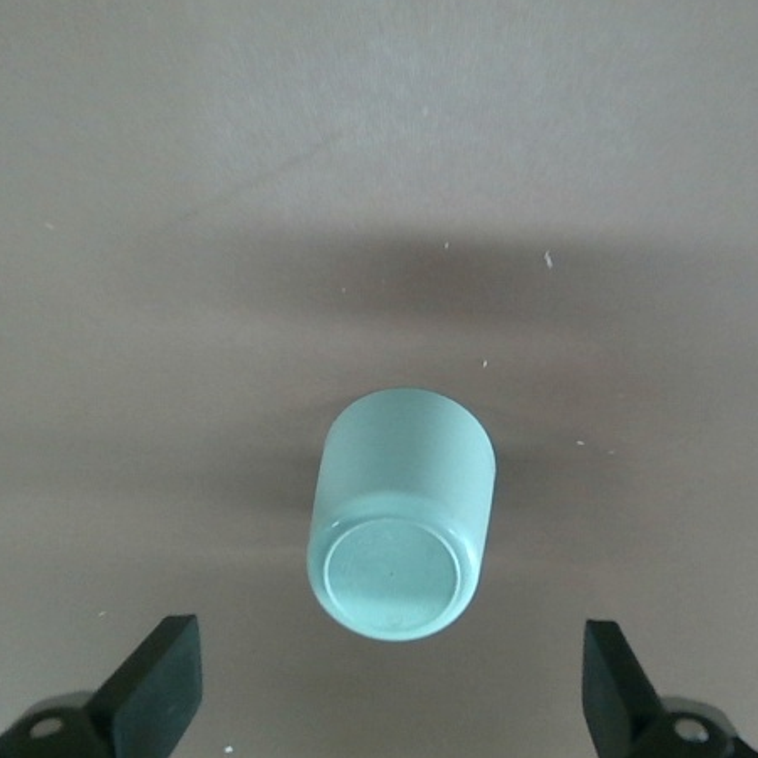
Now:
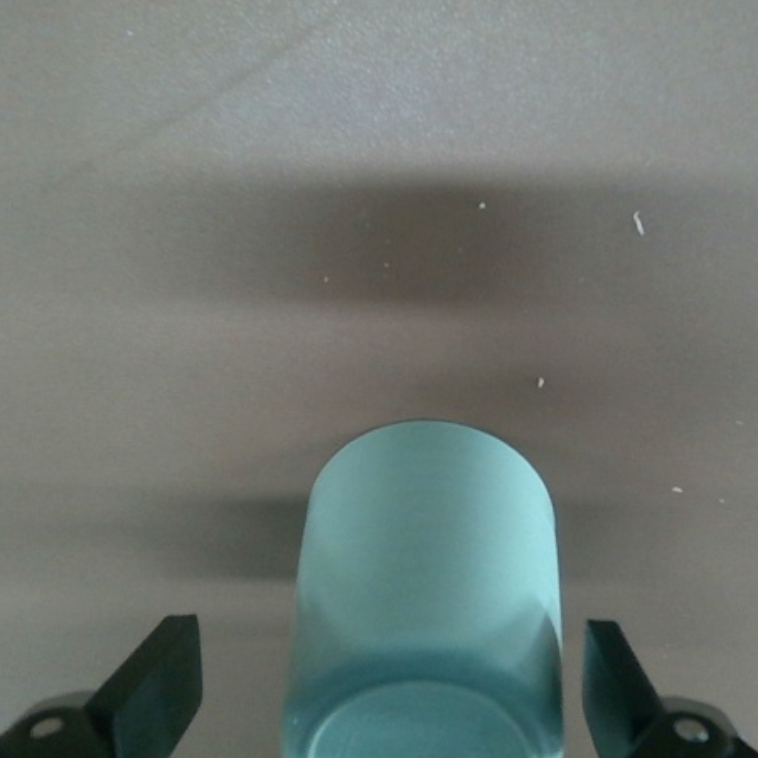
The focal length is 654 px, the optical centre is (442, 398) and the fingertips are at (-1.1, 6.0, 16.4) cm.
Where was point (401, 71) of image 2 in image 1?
[398, 160]
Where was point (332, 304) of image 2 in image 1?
[347, 307]
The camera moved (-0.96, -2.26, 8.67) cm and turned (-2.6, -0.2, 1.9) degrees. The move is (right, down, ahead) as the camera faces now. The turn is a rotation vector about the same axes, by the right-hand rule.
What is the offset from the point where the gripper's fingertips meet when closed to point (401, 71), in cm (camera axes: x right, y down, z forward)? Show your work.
In image 1: (398, 160)
Lens distortion: small
Without the rotation = (398, 160) rotated by (2.6, 0.2, -1.9) degrees = (391, 127)
Disparity in y = 127 - 71 = 56 px
Pixels from centre = 127 - 398 = -271 px
Depth = (focal length * move down - pixels from centre * move ahead) / disparity = (654 * (-2.26) - (-271) * 8.67) / 56 = (-1478.04 - (-2349.57)) / 56 = 871.53 / 56 = 15.6 cm
Right of the camera = (x - centre x) * depth / focal length = (401 - 442) * 15.6 / 654 = -1.0 cm
Down from the camera = (y - centre y) * depth / focal length = (71 - 398) * 15.6 / 654 = -7.8 cm
From the fingertips = (right, down, depth) - fingertips = (-1.0, -7.8, 15.6) - (-1.1, 6.0, 16.4) = (0.1, -13.8, -0.8) cm
Between the fingers? no
